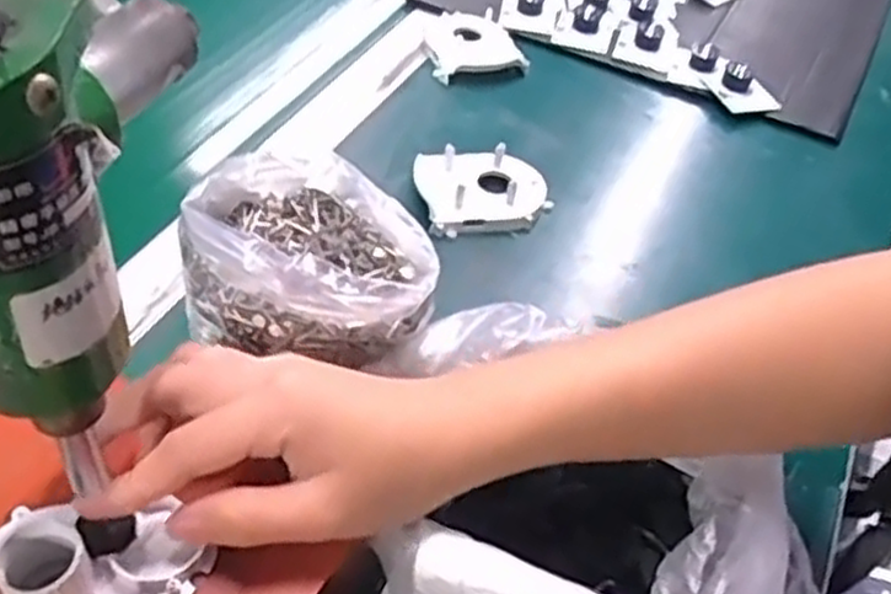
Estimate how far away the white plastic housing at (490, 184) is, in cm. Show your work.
Opposite edges: (416, 189), (548, 189)
True size ≈ 8.4 cm
Size in pixels = 548 - 416 = 132 px
Focal length ≈ 910 px
Distance from the camera = focal length * true size / size in pixels = 910 * 8.4 / 132 = 57.9 cm
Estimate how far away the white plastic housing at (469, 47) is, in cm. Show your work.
Opposite edges: (426, 54), (524, 54)
True size ≈ 7.5 cm
Size in pixels = 524 - 426 = 98 px
Distance from the camera = focal length * true size / size in pixels = 910 * 7.5 / 98 = 69.6 cm
